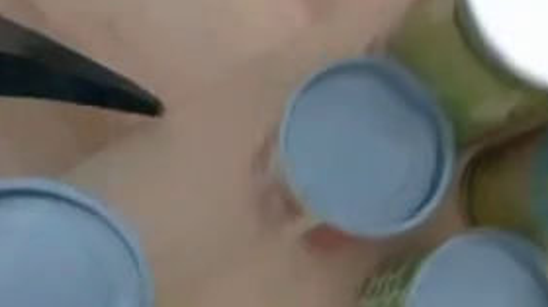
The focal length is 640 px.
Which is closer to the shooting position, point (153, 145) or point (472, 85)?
point (472, 85)

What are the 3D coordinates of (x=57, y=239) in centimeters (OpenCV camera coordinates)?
(-5.6, 2.3, 17.5)

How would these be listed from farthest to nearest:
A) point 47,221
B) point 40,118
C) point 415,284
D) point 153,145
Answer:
point 40,118 > point 153,145 > point 415,284 > point 47,221

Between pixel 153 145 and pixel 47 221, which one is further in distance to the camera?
pixel 153 145

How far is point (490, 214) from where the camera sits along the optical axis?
259 mm

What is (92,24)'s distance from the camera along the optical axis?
319 mm

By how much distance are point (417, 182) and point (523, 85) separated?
51 millimetres

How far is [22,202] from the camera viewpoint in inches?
6.87

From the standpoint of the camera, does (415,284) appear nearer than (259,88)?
Yes

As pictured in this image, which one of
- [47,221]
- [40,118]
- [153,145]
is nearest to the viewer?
[47,221]

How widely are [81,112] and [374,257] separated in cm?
14.9

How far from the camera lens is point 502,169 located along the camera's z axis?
0.252 m

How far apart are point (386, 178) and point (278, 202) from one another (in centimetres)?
6.0

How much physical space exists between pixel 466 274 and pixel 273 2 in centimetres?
18.3

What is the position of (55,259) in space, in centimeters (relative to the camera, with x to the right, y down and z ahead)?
(-5.7, 2.8, 17.4)

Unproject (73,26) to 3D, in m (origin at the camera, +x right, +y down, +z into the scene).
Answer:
(-0.091, -0.058, 0.317)

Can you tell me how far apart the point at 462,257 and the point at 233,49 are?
0.541ft

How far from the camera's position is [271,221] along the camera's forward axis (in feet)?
0.872

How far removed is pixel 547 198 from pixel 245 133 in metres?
0.125

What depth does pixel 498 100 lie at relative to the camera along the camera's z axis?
0.210m

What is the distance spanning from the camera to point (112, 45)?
1.043ft

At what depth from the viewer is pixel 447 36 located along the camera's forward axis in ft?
0.680

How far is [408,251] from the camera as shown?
273 millimetres
